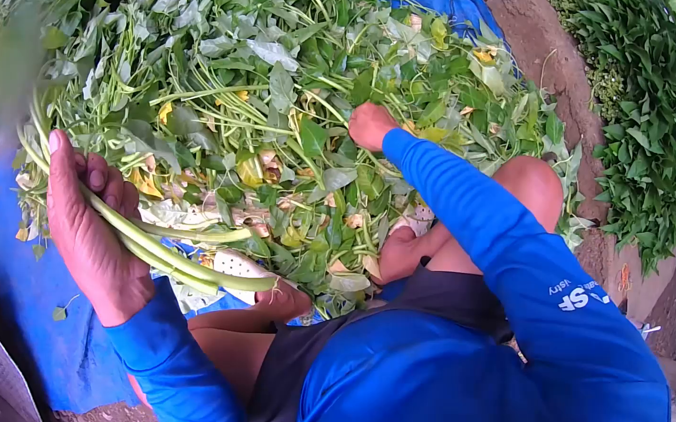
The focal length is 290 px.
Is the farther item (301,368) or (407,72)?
(407,72)

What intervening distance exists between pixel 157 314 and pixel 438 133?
65.2 cm

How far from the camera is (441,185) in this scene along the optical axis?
1.220 feet

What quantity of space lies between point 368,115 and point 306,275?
41.9 cm

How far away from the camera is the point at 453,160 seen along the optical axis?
37.9 cm

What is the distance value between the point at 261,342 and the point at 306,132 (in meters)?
0.413

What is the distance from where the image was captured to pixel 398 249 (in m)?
0.643

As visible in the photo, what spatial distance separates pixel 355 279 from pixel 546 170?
1.504 ft

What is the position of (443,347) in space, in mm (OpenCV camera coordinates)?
(125, 159, 302)

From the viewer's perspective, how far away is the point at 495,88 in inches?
26.40

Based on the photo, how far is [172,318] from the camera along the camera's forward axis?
0.766 feet

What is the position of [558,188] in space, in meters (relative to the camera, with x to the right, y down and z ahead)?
(0.336, -0.037, 0.351)

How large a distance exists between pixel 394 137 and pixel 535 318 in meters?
0.325

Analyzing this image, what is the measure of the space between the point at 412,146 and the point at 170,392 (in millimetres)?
434

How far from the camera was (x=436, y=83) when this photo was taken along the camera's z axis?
63.4 centimetres

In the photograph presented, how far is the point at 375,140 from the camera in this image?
0.470 metres

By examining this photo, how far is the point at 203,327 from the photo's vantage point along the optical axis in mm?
343

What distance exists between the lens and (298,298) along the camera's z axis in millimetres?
661

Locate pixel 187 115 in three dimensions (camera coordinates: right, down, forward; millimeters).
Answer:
(-307, -198, 522)
